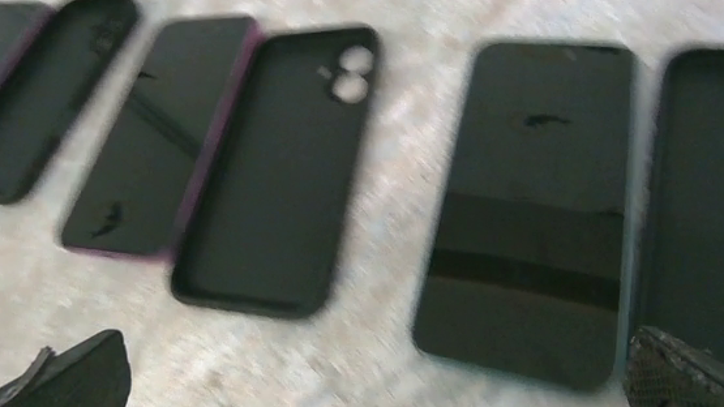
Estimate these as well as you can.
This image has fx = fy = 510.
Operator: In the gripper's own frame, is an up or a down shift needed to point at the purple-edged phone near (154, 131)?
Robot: Down
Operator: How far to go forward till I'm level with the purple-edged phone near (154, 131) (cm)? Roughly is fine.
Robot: Roughly 18 cm
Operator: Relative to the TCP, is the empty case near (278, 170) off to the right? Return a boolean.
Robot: False
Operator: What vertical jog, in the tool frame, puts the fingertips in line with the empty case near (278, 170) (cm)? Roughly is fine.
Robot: 3 cm down
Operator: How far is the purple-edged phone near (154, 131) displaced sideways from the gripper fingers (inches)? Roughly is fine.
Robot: 5 in to the left
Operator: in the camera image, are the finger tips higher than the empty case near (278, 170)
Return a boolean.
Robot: False
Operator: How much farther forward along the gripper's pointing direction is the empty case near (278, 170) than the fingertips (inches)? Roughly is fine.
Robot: Roughly 6 in
